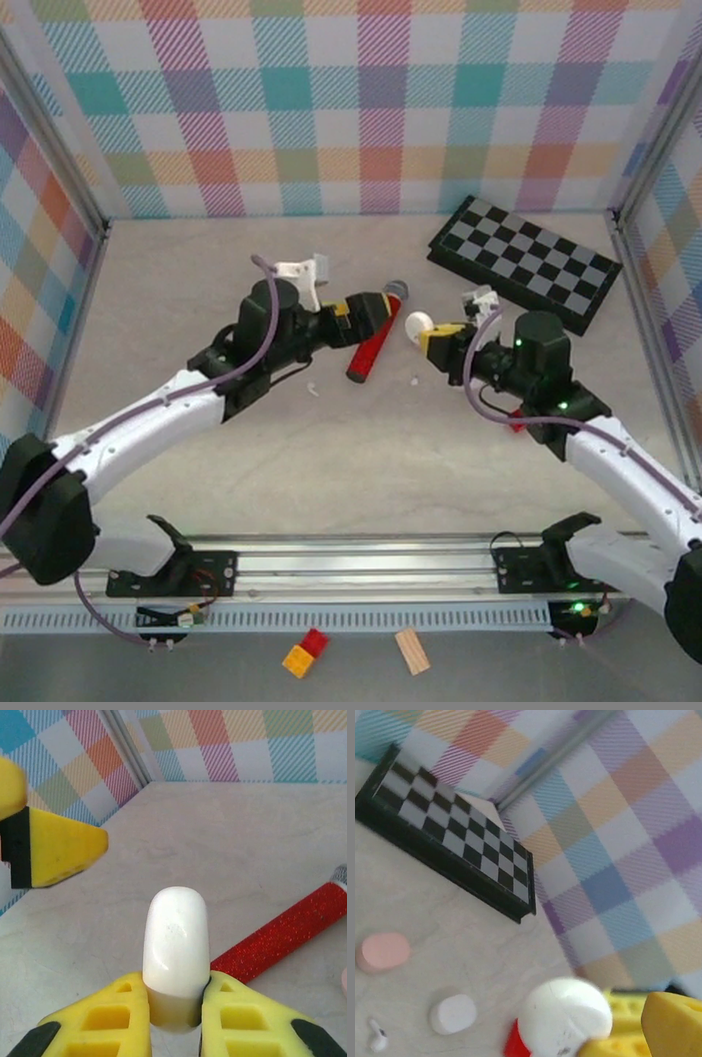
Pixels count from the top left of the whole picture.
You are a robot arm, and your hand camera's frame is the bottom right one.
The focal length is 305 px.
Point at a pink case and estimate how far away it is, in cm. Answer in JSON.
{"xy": [383, 952], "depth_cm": 33.6}
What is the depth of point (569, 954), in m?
0.734
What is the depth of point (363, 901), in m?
0.378
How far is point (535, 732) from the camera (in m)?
0.658
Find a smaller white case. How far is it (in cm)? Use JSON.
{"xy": [454, 1014], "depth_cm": 36.0}
